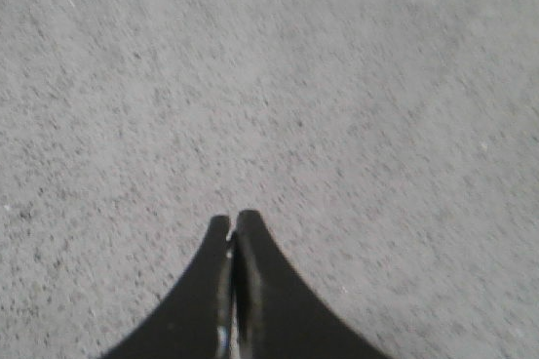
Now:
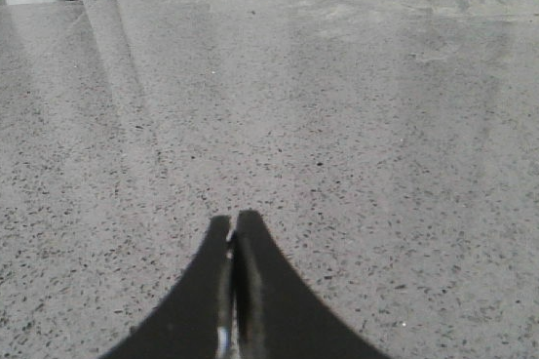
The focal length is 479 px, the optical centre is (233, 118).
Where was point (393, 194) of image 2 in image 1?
[356, 165]
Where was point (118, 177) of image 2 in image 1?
[121, 116]
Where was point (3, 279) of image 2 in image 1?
[31, 216]
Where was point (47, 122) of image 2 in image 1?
[47, 37]
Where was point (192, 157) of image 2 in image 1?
[187, 101]
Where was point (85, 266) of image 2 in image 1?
[99, 211]
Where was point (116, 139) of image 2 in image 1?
[116, 70]
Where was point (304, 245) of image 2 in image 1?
[277, 209]
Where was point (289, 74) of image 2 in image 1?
[284, 2]
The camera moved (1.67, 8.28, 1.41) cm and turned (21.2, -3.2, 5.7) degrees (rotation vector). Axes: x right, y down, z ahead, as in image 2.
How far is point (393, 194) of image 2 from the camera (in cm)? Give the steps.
Match in image 1: (356, 165)
Lens distortion: small
Without the rotation = (356, 165) rotated by (-21.2, 3.2, -5.7) degrees = (415, 346)
Parallax in y = 346 - 194 = 152 px
Pixels from centre = 346 - 118 = 228 px
Depth = (focal length × move down - pixels from centre × move ahead) / parallax = (479 × 8.28 - 228 × 1.41) / 152 = (3966.12 - 321.48) / 152 = 3644.64 / 152 = 24.0 cm
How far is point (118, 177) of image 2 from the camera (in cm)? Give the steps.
Match in image 1: (121, 116)
Lens distortion: small
Without the rotation = (121, 116) rotated by (-21.2, 3.2, -5.7) degrees = (152, 311)
Parallax in y = 311 - 177 = 134 px
Pixels from centre = 311 - 118 = 193 px
Depth = (focal length × move down - pixels from centre × move ahead) / parallax = (479 × 8.28 - 193 × 1.41) / 134 = (3966.12 - 272.13) / 134 = 3693.99 / 134 = 27.6 cm
